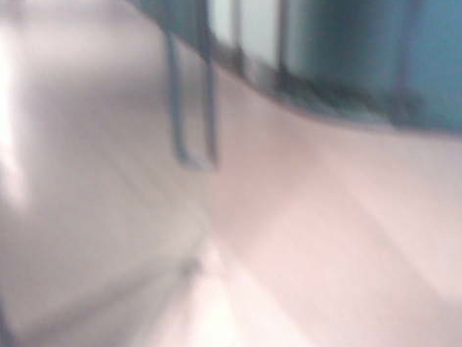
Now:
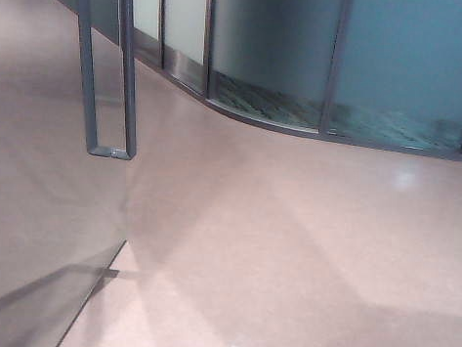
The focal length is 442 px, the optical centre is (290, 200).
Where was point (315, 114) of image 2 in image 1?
[388, 108]
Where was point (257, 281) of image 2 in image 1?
[332, 276]
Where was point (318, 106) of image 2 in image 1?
[392, 100]
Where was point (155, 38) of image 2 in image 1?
[230, 43]
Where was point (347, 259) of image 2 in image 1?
[422, 253]
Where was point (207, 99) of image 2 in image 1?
[281, 100]
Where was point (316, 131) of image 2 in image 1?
[391, 124]
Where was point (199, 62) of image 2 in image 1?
[272, 62]
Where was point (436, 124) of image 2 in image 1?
out of view
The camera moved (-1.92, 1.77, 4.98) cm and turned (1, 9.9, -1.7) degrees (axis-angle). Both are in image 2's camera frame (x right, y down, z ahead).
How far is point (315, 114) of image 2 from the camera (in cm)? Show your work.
In image 1: (388, 108)
Lens distortion: small
Without the rotation = (388, 108) rotated by (-1, -9.9, 1.7) degrees = (312, 120)
Disparity in y = 120 − 114 = 6 px, too small to triangulate
Depth ≈ 301.6 cm
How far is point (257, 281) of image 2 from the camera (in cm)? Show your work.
In image 1: (332, 276)
Lens distortion: small
Without the rotation = (332, 276) rotated by (-1, -9.9, 1.7) degrees = (253, 284)
Disparity in x = 253 − 257 = -4 px, too small to triangulate
Depth ≈ 154.7 cm
